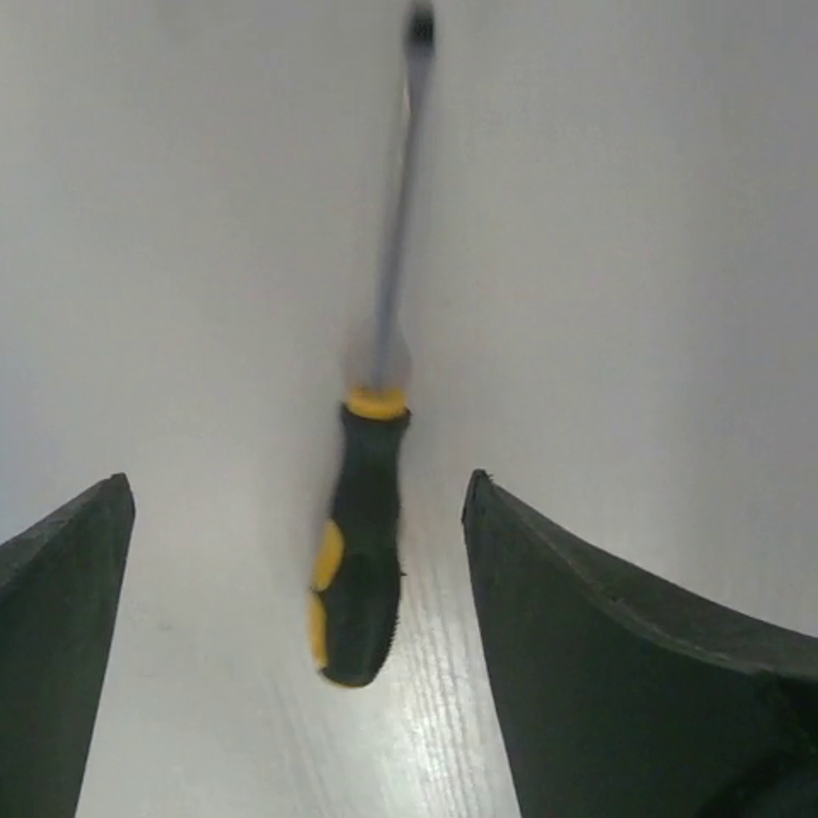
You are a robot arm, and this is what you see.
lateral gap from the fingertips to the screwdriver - Right 1.8 cm.
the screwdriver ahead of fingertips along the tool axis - 2.5 cm.
